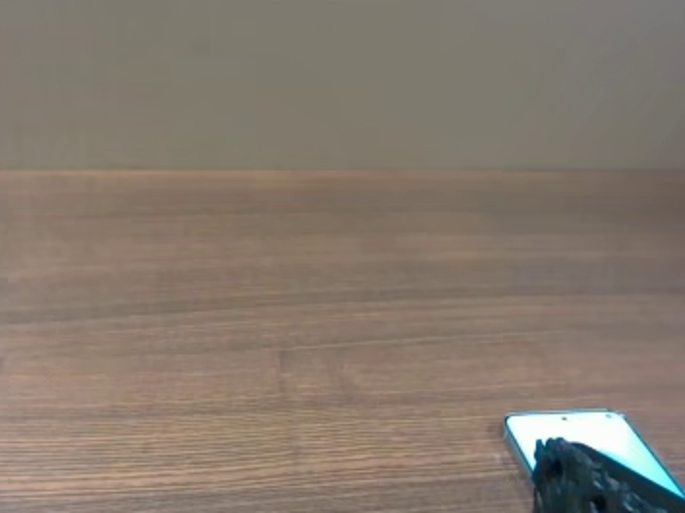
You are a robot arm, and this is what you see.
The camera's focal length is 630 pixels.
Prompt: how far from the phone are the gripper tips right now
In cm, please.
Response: Approx. 30.6 cm

